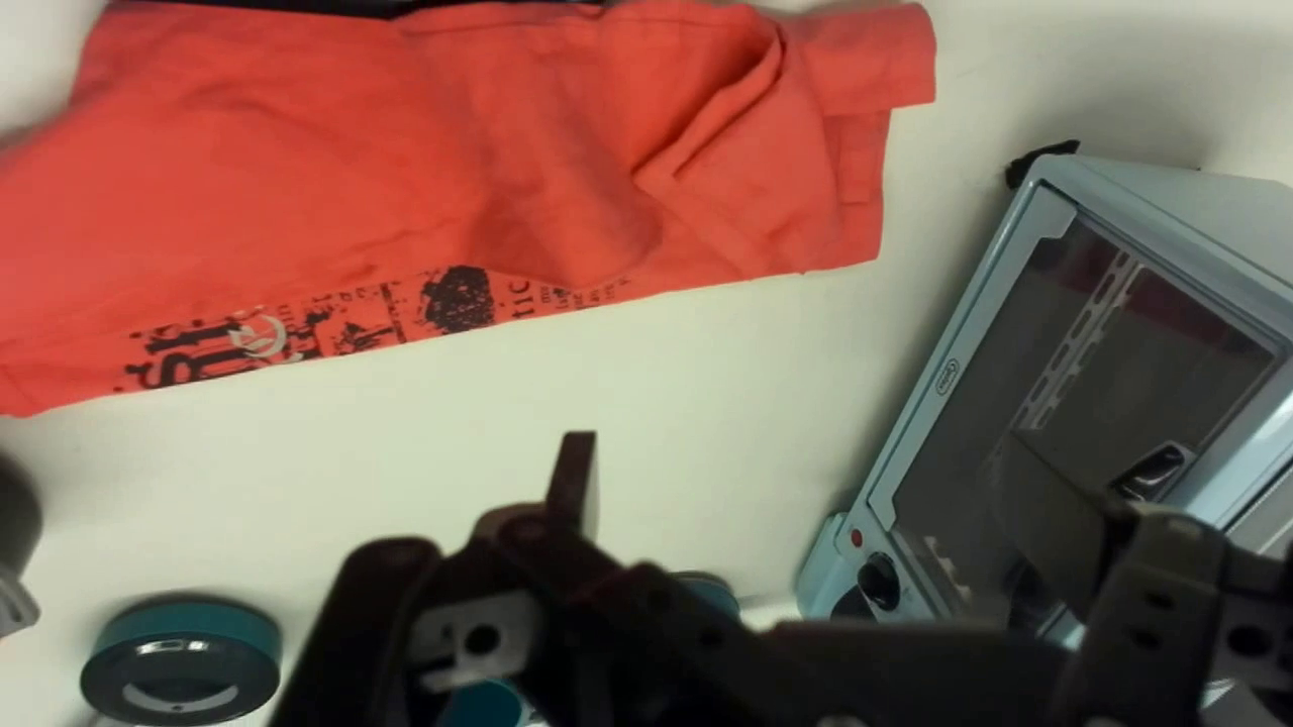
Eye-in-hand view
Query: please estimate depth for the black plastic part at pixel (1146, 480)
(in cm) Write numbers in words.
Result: Thirty-two centimetres.
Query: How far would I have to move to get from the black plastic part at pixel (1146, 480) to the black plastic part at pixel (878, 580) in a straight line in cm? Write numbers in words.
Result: Twenty-three centimetres.
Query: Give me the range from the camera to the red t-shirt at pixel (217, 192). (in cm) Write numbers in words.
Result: Thirty centimetres.
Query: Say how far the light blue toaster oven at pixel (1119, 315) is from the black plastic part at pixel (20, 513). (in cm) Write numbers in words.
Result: Fifty-six centimetres.
